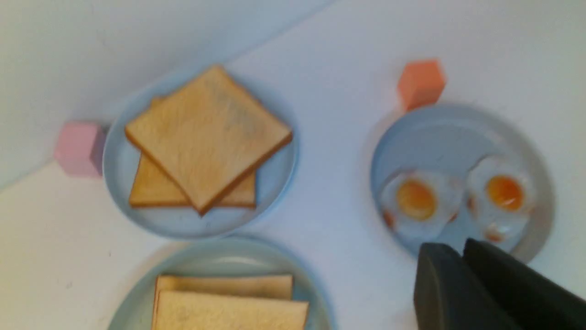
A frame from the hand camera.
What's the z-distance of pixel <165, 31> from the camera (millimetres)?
Roughly 399 millimetres

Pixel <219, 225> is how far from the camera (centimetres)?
Roughly 39.0 centimetres

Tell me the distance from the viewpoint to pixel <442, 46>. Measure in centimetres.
Roughly 51.5 centimetres

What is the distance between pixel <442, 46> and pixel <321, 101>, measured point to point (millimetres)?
Roughly 176 millimetres

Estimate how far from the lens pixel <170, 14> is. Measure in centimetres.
Roughly 38.7 centimetres

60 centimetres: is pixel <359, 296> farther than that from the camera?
No

